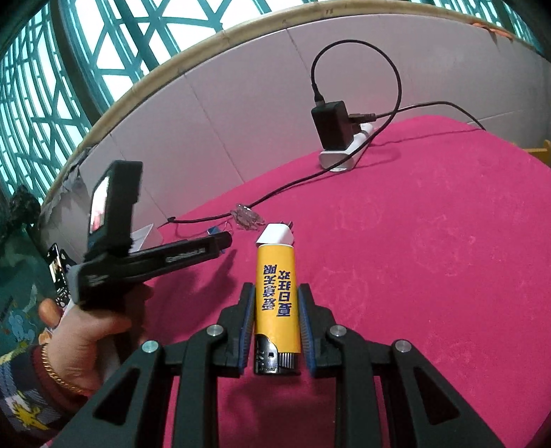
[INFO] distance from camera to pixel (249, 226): 0.281 m
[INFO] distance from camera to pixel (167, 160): 0.375 m
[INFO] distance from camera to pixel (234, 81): 0.313 m
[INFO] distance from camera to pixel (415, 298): 0.127 m
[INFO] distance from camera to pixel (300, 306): 0.097 m
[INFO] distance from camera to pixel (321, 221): 0.239 m
